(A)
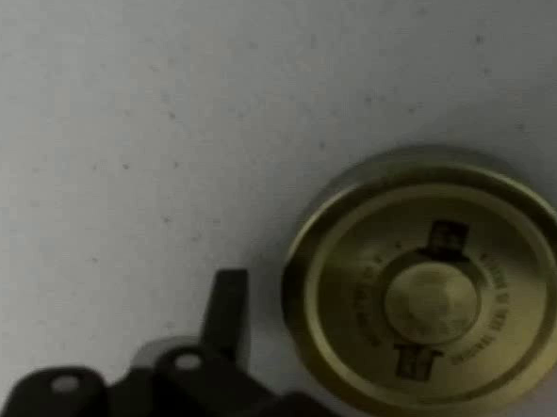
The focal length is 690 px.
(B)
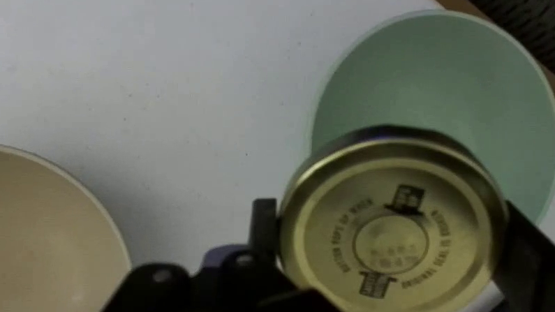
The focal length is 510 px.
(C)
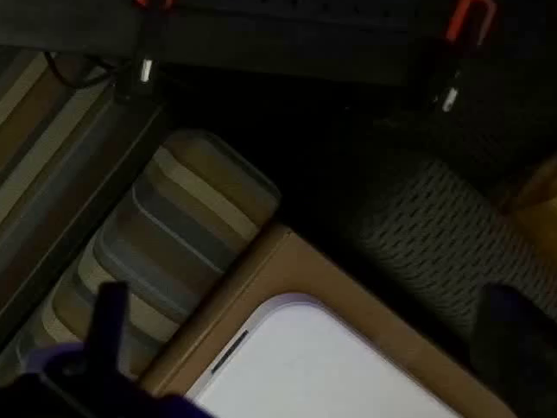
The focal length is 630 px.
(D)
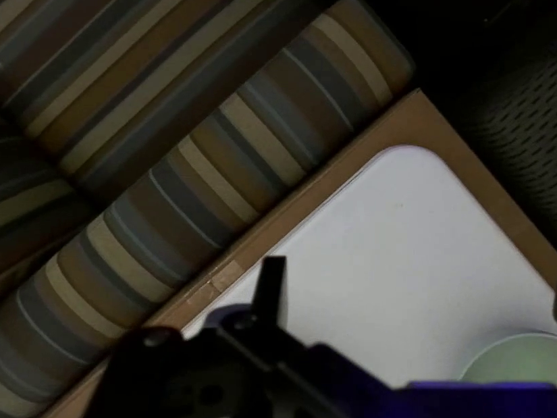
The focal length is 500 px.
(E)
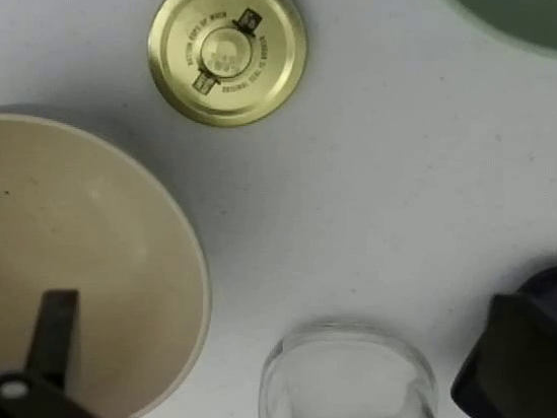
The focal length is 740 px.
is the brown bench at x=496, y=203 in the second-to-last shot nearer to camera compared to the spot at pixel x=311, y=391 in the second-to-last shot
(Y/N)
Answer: N
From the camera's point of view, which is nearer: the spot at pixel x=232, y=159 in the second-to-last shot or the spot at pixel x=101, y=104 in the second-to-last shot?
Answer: the spot at pixel x=232, y=159 in the second-to-last shot
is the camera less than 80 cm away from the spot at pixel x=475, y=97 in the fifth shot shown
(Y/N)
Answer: Y
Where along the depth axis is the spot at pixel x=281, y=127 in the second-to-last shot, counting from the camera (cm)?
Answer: approximately 55.5 cm
